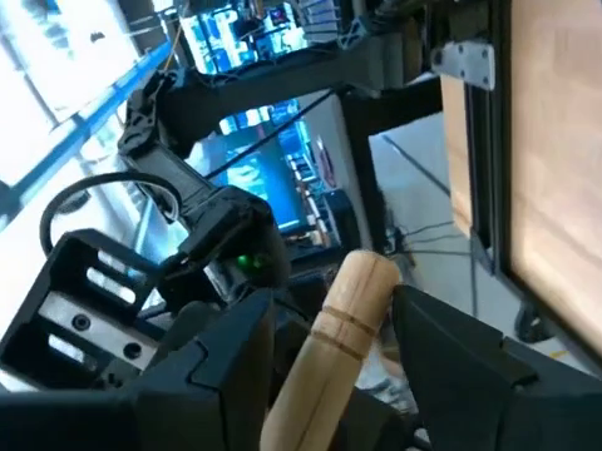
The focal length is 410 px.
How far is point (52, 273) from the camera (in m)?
0.136
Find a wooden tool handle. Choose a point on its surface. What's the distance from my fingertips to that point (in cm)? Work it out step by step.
Where the fingertips would meet: at (329, 300), depth ~ 11.0 cm
Wooden tool handle: at (309, 406), depth ~ 9.9 cm
Forward = object depth - fingertip depth = 9.9 - 11.0 = -1.1 cm
Right of the fingertips ~ -0.6 cm
Down from the fingertips ~ 2.4 cm
Distance = sqrt(forward**2 + right**2 + down**2) = sqrt((-1.1)**2 + (-0.6)**2 + 2.4**2) = 2.7 cm
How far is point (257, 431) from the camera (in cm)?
8.5
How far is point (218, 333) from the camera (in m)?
0.077
